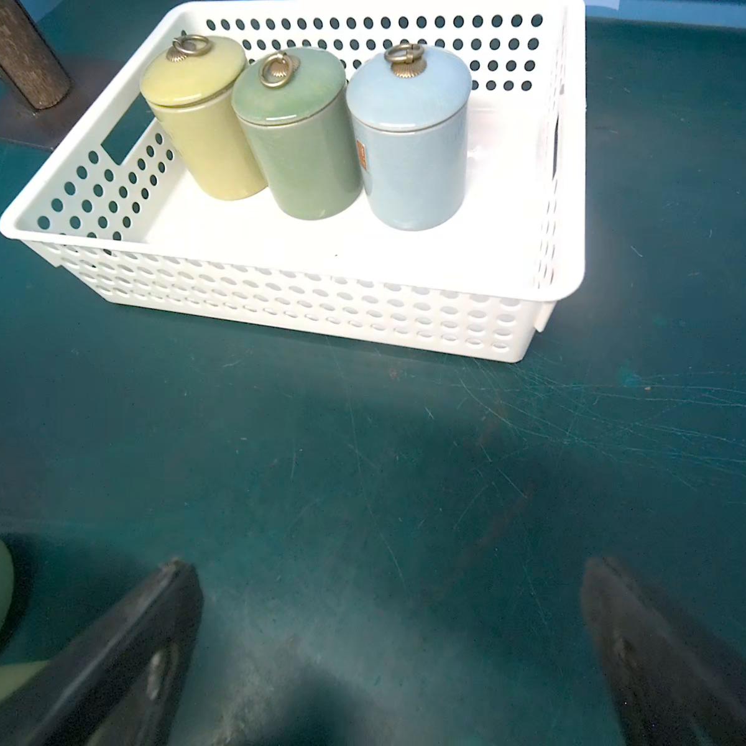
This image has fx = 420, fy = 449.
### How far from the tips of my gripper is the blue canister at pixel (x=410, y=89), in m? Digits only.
0.266

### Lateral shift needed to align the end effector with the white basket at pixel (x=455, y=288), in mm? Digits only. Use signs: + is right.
35

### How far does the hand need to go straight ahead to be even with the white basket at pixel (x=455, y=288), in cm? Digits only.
14.2

